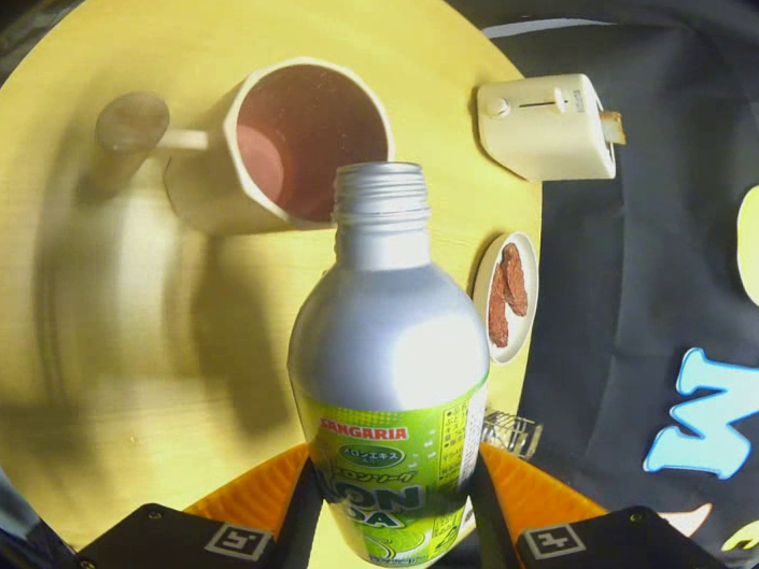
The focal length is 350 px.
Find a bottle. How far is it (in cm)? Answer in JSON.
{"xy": [389, 371], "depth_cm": 8.5}
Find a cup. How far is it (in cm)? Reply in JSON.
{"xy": [286, 145], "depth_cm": 21.6}
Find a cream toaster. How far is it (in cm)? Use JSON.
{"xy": [548, 126], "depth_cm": 34.8}
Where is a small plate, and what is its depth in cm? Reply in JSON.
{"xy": [507, 296], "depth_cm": 49.1}
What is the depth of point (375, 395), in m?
0.085
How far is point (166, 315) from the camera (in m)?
0.197
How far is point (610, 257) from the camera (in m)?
0.633
